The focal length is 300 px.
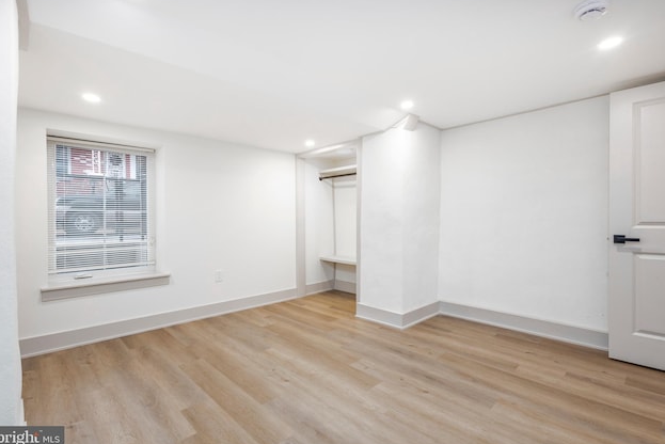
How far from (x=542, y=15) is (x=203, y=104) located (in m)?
2.48

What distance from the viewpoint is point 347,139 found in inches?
150

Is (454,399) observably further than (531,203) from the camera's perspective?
No

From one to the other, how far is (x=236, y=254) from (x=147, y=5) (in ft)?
9.38

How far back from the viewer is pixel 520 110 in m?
3.12

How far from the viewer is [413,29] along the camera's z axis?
178cm

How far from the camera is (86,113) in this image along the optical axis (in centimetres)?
280

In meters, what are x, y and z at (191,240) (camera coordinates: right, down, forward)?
(-1.66, 0.22, 3.58)

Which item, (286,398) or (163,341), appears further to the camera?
(163,341)

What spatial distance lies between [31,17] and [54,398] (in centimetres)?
226

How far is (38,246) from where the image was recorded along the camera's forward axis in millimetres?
2693

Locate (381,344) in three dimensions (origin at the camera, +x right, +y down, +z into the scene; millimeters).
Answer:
(466, 1164, 2891)

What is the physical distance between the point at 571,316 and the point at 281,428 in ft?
9.35

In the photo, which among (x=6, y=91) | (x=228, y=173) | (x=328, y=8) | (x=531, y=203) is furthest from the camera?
(x=228, y=173)

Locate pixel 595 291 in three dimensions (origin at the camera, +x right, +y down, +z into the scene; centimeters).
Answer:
(241, 64, 279)

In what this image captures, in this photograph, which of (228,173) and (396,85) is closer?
(396,85)

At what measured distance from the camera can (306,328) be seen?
3314 mm

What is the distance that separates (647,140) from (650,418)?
2.03 meters

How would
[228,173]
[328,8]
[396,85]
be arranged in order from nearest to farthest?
1. [328,8]
2. [396,85]
3. [228,173]

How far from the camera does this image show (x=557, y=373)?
7.67 feet

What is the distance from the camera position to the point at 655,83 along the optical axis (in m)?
2.40

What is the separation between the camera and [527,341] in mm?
2953

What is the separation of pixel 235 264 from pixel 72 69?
252cm
